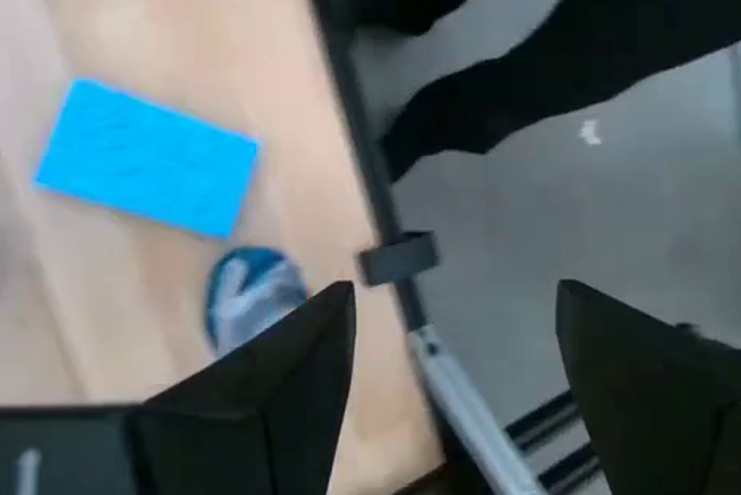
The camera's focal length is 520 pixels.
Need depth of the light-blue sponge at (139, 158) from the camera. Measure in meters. Roughly 0.292 m from the viewpoint.
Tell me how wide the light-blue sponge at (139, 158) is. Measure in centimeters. It measures about 6.2 cm.
